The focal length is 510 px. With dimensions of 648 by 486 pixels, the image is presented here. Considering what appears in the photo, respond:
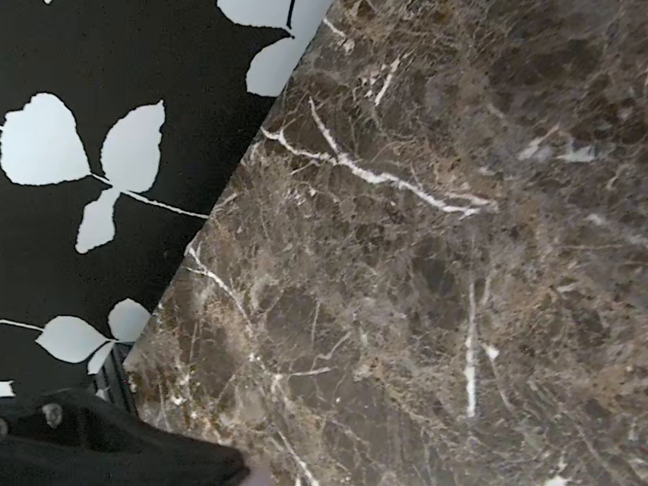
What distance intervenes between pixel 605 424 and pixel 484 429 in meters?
0.07

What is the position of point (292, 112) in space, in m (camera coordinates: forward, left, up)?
(0.555, 0.038, 0.125)

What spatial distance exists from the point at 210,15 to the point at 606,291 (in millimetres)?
423

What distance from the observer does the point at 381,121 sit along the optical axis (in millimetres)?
473

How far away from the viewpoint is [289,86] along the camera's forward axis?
57.2 cm

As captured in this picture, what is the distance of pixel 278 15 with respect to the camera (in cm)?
57.8

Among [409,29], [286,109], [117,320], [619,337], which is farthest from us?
[117,320]

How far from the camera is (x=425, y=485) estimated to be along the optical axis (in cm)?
35.9

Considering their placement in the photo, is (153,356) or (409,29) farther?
(153,356)

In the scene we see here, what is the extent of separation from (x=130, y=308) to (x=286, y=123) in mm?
325

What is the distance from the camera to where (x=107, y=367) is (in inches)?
26.92

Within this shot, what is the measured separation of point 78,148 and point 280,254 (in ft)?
0.81

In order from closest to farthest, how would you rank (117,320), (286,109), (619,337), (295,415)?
(619,337), (295,415), (286,109), (117,320)

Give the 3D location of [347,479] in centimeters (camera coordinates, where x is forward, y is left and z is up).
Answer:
(39.7, -1.5, -17.2)

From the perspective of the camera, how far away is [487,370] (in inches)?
14.07

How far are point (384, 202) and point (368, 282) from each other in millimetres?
63

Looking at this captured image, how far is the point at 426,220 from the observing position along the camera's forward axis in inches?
16.38

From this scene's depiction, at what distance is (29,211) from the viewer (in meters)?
0.53

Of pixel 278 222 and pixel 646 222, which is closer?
pixel 646 222

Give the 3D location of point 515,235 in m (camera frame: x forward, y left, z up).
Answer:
(0.372, -0.119, 0.002)

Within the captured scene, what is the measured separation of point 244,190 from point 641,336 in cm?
38.2

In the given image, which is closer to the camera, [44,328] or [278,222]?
[278,222]

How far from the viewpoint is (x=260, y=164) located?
570 millimetres
